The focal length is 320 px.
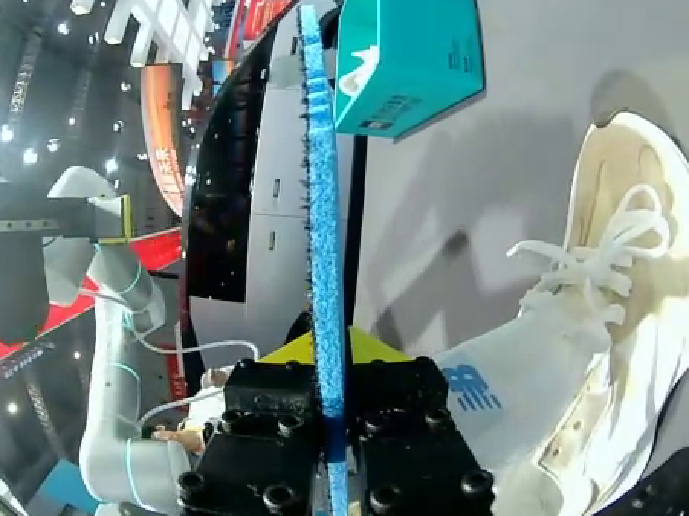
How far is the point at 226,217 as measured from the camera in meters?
2.519

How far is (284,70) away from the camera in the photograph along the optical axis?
0.729 m

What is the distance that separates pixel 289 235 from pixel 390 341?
6.408ft

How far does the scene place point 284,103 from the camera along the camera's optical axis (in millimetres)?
2363

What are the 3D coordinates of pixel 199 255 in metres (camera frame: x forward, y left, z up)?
(2.541, 1.216, -0.006)

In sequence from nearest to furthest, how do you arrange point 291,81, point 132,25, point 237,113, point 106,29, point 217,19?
point 291,81
point 237,113
point 106,29
point 132,25
point 217,19

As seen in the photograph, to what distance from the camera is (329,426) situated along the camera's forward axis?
0.078 meters

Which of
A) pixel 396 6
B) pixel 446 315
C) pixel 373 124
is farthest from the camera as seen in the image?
pixel 373 124

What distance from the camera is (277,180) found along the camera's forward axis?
2453 millimetres

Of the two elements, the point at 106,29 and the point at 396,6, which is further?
the point at 106,29

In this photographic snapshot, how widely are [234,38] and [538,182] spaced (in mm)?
7558

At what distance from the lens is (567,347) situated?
111 millimetres

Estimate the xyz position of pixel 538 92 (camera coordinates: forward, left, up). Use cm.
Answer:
(23.9, -18.9, 15.0)

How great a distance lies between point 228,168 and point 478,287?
247.7 centimetres

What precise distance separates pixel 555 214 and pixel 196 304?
9.199ft

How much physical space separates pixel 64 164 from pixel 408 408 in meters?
6.686

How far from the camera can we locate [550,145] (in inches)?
9.27

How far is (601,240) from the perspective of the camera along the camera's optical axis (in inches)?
4.92

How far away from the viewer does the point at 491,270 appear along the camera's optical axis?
33.7 cm

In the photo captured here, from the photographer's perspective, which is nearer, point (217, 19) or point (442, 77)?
point (442, 77)

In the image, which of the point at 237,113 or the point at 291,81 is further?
the point at 237,113

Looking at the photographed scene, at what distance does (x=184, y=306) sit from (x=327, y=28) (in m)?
2.762

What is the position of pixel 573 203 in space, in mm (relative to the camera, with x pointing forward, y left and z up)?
(154, -135, 27)
